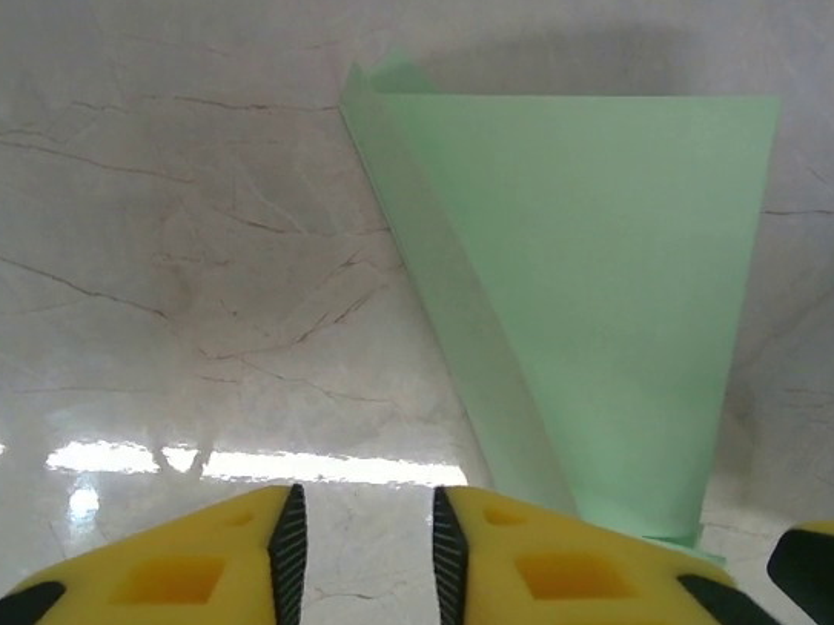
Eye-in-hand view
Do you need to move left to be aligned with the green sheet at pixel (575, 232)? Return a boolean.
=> false
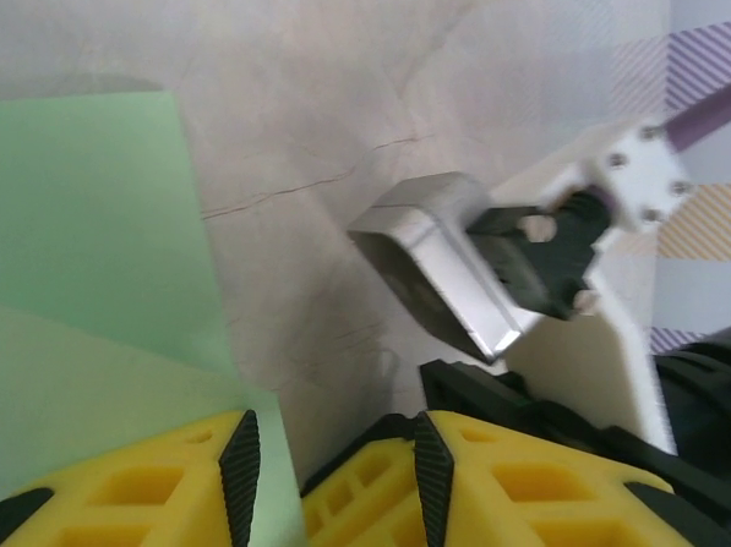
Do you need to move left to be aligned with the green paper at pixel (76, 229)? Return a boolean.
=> true
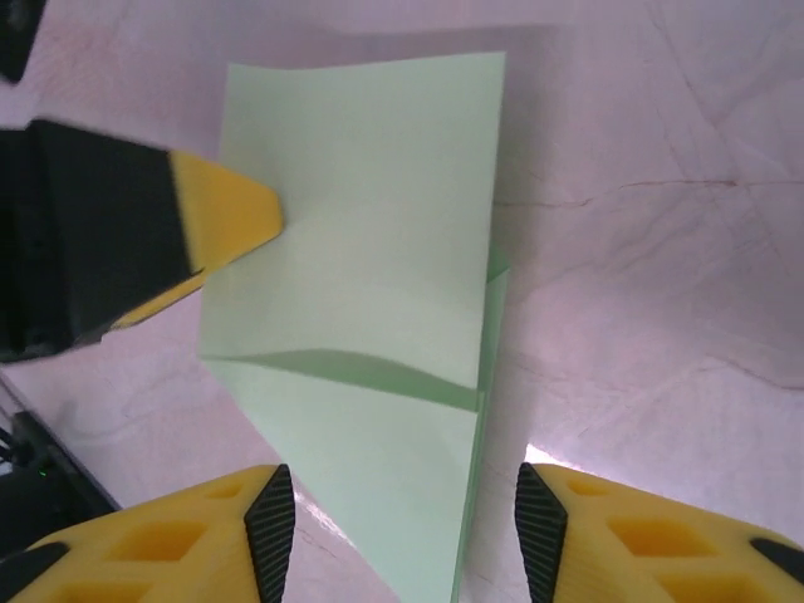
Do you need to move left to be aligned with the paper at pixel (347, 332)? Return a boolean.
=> true
